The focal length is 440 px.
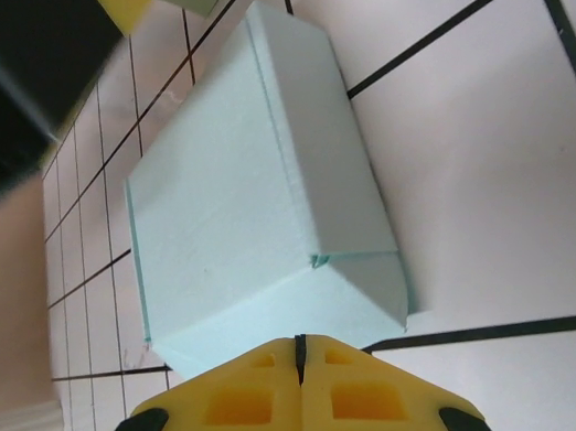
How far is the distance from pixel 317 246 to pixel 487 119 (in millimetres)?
67

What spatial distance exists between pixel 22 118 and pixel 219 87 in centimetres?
8.2

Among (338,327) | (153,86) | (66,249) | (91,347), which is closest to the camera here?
(338,327)

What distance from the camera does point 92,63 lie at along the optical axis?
118 millimetres

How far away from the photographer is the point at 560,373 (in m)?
0.119

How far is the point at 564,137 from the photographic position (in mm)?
118

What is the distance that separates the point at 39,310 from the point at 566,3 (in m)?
0.754

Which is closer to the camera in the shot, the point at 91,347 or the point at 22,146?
the point at 22,146

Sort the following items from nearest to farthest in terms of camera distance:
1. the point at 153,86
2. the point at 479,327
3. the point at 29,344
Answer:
1. the point at 479,327
2. the point at 153,86
3. the point at 29,344

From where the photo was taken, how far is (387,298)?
149 mm

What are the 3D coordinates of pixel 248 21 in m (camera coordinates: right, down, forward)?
(-0.015, -0.074, 0.164)

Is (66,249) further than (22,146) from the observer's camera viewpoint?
Yes

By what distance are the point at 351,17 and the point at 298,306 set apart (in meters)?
0.120

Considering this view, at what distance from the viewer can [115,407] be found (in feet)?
1.331

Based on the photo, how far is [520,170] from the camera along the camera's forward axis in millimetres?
127

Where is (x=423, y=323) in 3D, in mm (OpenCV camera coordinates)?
(47, 38, 153)

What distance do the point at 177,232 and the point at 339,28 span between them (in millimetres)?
120

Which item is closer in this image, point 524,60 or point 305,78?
point 524,60

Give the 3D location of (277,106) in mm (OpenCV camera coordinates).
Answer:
(-4, -38, 149)

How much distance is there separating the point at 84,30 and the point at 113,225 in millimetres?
322

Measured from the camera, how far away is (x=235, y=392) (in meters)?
0.071

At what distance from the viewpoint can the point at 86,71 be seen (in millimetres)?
117

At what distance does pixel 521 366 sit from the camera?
5.00 inches
